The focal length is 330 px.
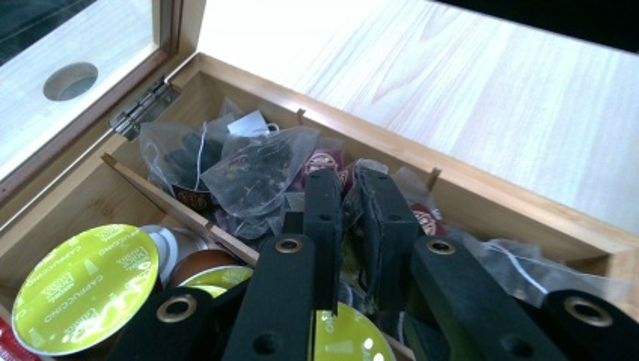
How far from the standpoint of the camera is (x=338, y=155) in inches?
6.36

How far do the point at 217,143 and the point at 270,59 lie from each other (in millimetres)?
153

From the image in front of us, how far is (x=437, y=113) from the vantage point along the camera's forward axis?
0.250 m

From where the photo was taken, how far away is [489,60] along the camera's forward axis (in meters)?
0.273

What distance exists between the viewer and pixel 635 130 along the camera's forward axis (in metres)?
0.230

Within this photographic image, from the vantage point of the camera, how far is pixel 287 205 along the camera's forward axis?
15.6cm

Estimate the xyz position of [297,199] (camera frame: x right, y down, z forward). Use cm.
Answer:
(-1.0, 0.9, 15.2)

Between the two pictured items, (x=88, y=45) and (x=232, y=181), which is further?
(x=88, y=45)

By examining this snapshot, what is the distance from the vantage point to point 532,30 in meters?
0.288

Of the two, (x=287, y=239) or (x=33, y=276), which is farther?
(x=33, y=276)

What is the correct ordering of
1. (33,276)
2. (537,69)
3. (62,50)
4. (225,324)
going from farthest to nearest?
(62,50)
(537,69)
(33,276)
(225,324)

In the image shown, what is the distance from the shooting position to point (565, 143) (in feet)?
0.751

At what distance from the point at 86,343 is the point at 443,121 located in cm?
24.3

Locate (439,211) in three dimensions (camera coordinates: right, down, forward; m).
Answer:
(0.057, 0.015, 0.155)

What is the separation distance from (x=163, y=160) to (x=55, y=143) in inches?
1.83

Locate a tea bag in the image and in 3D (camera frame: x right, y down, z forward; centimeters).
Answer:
(351, 197), at (1.0, 0.6, 10.6)

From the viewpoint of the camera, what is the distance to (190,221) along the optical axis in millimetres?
149

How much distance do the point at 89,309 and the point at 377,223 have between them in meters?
0.114
